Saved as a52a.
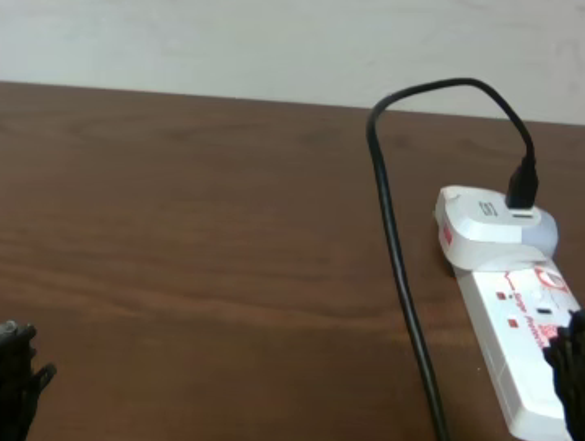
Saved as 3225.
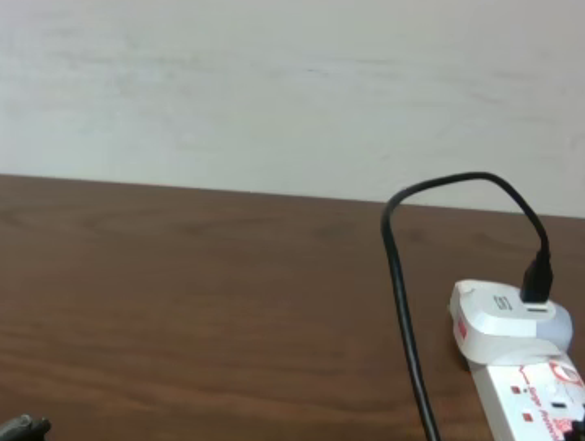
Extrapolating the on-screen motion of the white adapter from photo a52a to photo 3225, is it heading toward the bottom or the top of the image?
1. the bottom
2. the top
1
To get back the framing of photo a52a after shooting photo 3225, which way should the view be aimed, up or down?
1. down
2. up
1
